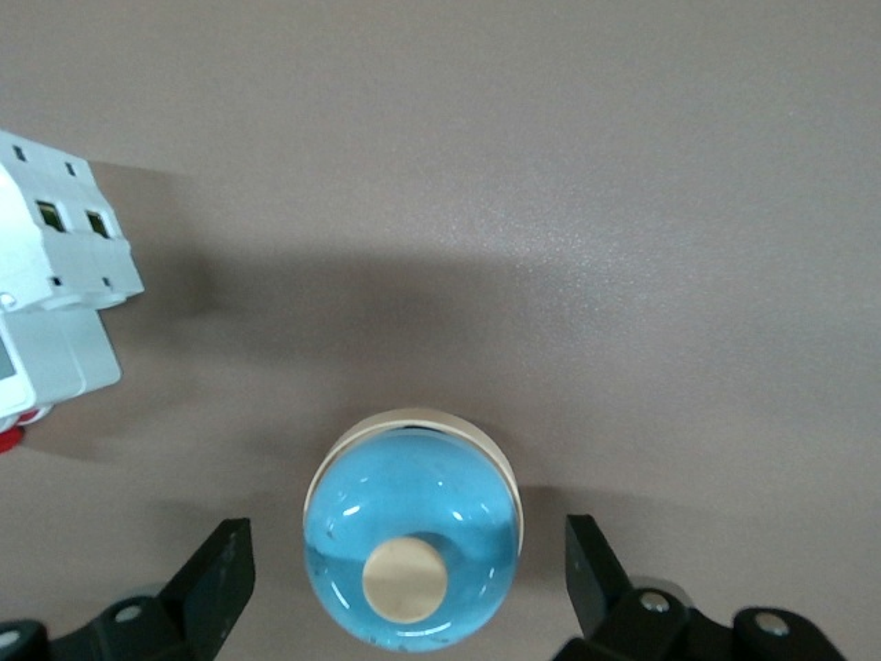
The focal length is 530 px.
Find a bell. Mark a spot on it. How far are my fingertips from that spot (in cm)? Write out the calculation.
Where the fingertips would meet: pixel (408, 526), depth ≈ 16.4 cm
Bell: pixel (413, 550), depth ≈ 12.5 cm
Ahead = object depth − fingertip depth = 12.5 − 16.4 = -3.9 cm
Right of the fingertips ≈ 0.4 cm
Down from the fingertips ≈ -0.9 cm
Straight-line distance = √(ahead² + right² + down²) = √((-3.9)² + 0.4² + (-0.9)²) = 4.0 cm
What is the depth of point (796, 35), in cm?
15.0
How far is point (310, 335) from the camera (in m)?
0.160
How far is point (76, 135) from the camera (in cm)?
15.5
